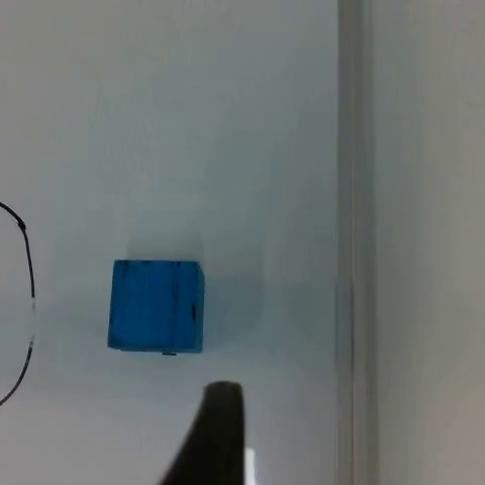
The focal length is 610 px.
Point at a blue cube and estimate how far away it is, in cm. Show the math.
Location: (158, 295)
Edge pixels: (155, 350), (157, 260)
Apparent size = sqrt((157 - 155)^2 + (350 - 260)^2) = 90 px
Physical size ≈ 5.0 cm
Distance from the camera = focal length * physical size / apparent size = 610 * 5.0 / 90 = 33.9 cm
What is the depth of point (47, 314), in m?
0.401
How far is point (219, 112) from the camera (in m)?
0.426
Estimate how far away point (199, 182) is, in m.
0.415
